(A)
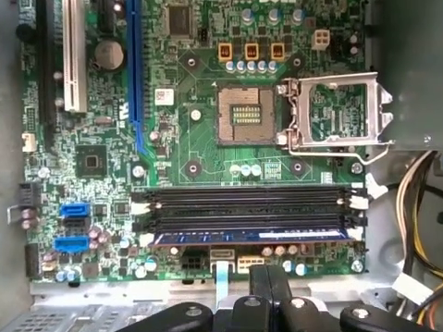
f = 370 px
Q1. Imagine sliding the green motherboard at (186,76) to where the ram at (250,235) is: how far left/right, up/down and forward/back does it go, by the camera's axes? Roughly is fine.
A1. Right by 2 in; down by 4 in; back by 0 in.

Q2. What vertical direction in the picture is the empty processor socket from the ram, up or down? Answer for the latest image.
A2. Up.

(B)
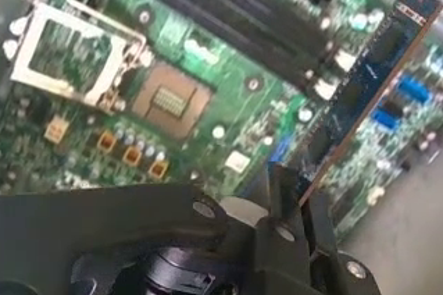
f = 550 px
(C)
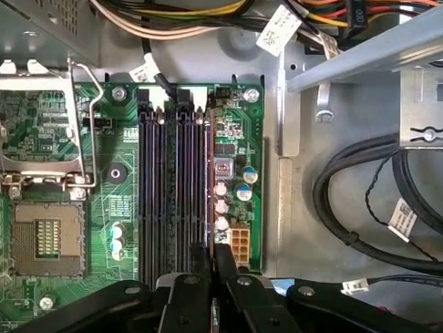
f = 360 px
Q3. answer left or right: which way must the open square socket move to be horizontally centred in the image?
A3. Right.

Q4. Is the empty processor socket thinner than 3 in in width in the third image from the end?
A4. Yes.

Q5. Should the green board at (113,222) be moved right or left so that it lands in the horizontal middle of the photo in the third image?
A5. Right.

